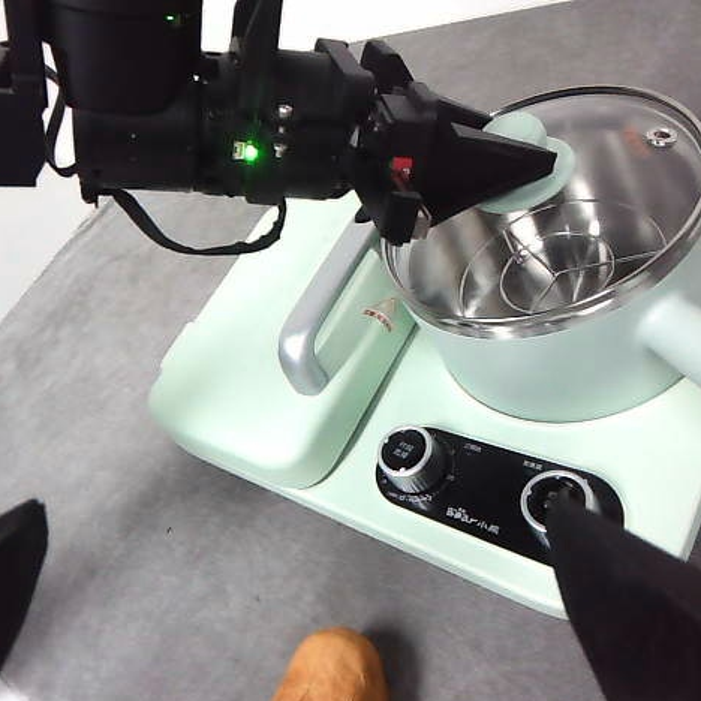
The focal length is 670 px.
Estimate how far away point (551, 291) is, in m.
0.354
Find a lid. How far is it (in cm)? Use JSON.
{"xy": [554, 253], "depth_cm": 35.5}
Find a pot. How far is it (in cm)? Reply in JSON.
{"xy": [568, 330], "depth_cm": 29.7}
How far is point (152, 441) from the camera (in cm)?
59.8
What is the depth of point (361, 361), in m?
0.416
